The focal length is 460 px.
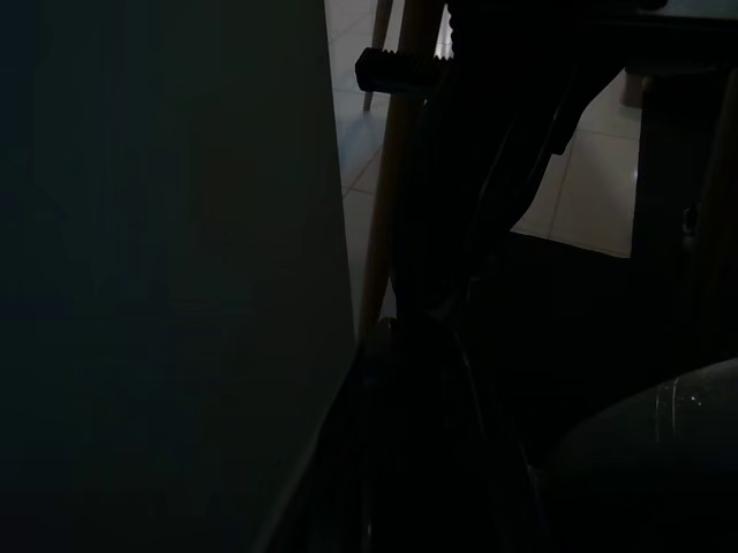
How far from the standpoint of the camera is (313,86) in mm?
481

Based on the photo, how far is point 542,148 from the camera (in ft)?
0.352

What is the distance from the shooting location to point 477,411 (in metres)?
0.072

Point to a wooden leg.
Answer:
(397, 150)

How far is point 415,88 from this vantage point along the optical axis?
0.508 ft

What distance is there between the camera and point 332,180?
589 millimetres

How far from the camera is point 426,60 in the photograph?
15.3 cm
